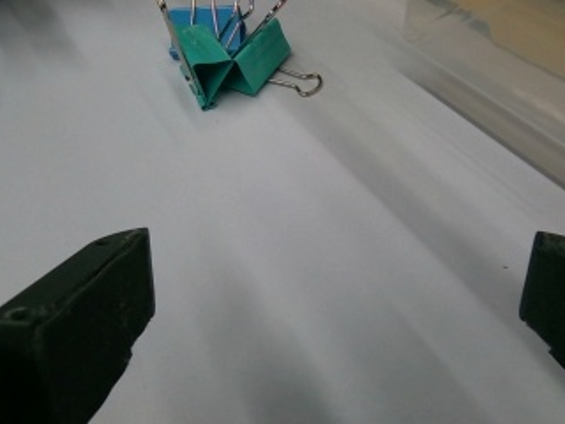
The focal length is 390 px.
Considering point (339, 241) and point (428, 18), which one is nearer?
point (339, 241)

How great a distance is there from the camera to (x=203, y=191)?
0.554ft

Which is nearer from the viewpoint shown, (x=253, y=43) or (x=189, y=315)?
(x=189, y=315)

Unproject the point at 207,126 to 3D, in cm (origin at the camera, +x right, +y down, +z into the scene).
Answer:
(-3.7, -4.3, 19.3)

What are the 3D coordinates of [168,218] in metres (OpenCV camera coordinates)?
(-0.047, 0.003, 0.162)

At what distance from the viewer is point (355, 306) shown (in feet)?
0.44

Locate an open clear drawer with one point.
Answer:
[542,98]

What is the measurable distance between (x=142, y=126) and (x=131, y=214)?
56 millimetres

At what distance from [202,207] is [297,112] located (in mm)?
71

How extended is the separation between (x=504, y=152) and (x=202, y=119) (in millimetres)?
145

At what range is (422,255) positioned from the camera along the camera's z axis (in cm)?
14.2

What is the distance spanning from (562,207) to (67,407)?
174 millimetres

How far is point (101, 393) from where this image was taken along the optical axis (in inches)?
2.63

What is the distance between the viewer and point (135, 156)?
185 millimetres

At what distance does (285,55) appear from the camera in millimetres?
214

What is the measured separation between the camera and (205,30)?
0.659ft

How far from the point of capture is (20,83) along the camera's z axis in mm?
228

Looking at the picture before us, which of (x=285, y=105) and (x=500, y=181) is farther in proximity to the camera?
(x=285, y=105)
